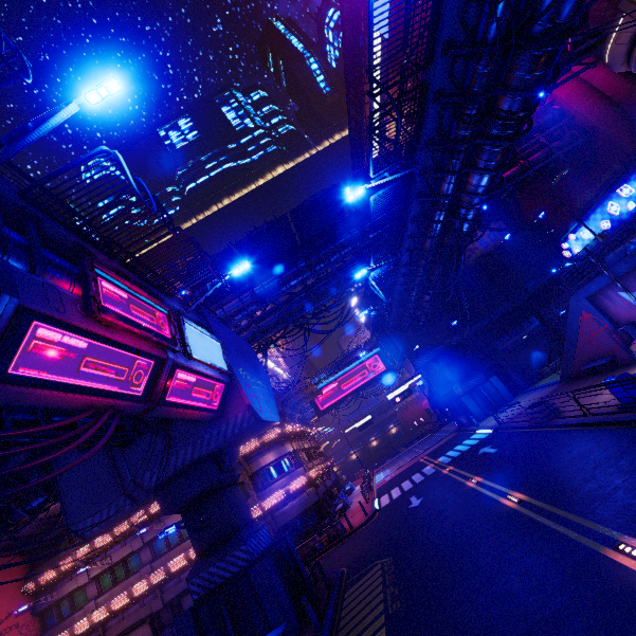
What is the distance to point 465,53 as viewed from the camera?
970 cm

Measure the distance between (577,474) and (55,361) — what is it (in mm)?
15044

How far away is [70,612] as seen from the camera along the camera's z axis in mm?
28258

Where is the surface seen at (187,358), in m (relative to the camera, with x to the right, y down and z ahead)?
(-4.36, 1.35, 11.50)

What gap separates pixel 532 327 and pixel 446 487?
72.4 feet

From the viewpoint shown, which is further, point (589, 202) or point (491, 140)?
point (589, 202)

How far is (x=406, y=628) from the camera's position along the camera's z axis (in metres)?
9.00

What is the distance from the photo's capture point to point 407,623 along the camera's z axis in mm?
9157

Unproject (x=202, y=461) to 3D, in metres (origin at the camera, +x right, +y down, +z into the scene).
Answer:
(-5.10, 6.38, 15.20)

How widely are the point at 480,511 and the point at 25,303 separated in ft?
50.9

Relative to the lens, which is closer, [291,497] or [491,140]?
[491,140]

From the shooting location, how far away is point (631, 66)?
1655 cm

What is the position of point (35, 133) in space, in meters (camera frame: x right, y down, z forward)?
(-5.72, -3.74, 6.99)

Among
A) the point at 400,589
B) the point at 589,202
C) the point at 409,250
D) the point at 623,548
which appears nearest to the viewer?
the point at 623,548

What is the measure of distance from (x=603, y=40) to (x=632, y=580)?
31341mm

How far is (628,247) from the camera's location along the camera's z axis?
15.2m

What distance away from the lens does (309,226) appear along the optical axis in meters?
25.5

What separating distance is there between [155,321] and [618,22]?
77.6 ft

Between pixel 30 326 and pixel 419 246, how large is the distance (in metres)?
19.6

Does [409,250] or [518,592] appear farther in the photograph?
[409,250]

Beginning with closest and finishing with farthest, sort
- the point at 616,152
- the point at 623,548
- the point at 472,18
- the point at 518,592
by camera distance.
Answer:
the point at 623,548 < the point at 518,592 < the point at 472,18 < the point at 616,152

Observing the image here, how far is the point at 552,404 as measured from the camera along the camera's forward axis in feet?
58.3

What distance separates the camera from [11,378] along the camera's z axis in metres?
6.30
